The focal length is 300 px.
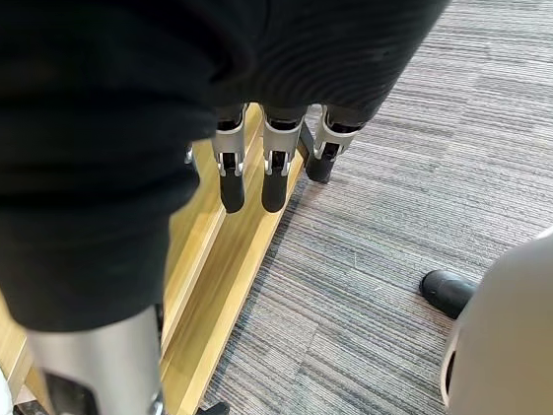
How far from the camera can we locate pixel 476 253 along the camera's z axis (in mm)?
517

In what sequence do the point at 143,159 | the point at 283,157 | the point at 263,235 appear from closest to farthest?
the point at 143,159
the point at 283,157
the point at 263,235

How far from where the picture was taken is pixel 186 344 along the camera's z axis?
0.546 metres

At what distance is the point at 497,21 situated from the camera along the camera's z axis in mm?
598

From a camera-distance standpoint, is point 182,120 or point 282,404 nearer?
point 182,120

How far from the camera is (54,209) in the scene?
42 millimetres

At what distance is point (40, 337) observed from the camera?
50 millimetres

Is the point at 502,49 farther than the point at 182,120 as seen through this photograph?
Yes

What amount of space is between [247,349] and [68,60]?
0.658m

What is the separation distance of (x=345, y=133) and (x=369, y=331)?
50.5cm

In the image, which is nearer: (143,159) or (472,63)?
(143,159)

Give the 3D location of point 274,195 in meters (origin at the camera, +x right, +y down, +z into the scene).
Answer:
(-0.001, -0.007, 0.173)

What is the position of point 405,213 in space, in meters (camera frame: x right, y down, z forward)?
(0.238, 0.011, 0.571)

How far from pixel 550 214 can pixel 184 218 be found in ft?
1.842

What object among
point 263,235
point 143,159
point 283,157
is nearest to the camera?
point 143,159

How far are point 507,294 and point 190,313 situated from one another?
1.622 feet

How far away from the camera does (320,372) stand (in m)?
0.554

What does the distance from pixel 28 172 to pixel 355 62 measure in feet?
0.204

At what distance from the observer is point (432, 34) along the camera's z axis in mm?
638

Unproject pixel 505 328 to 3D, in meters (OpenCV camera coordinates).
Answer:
(0.150, 0.080, 0.203)

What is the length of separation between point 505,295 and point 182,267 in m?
0.327

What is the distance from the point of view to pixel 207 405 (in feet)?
1.987

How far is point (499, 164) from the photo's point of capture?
537mm
